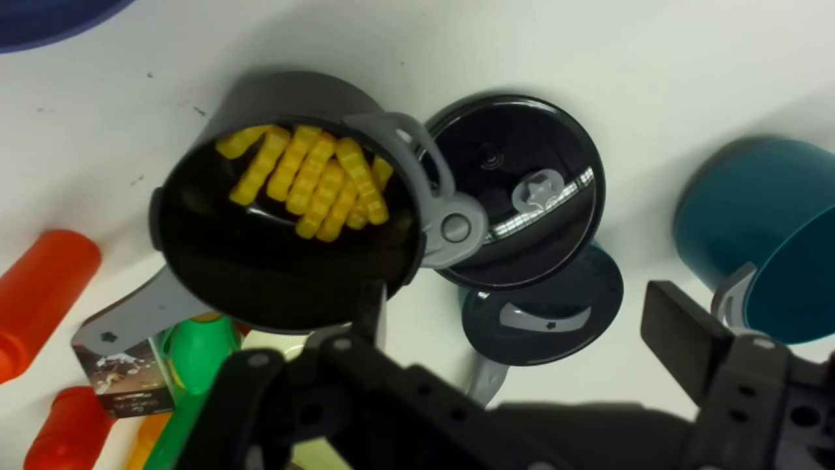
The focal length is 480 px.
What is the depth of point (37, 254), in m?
0.260
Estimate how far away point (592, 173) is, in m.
0.289
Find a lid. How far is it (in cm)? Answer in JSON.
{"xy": [529, 325], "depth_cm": 32.3}
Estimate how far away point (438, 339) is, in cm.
37.5
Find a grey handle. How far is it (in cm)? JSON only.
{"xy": [160, 304], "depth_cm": 23.2}
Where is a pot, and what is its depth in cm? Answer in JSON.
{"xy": [259, 275], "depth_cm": 27.3}
